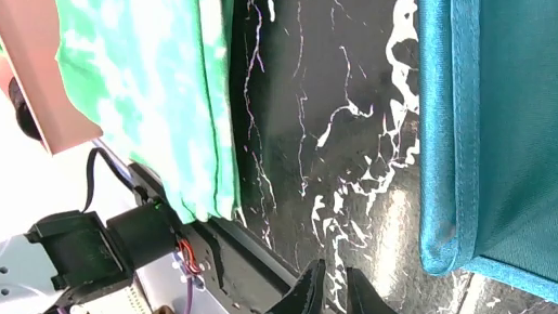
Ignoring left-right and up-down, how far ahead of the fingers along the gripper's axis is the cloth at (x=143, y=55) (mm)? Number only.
198
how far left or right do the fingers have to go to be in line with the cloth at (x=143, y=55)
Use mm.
left 135
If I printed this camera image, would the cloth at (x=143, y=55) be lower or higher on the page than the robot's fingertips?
higher
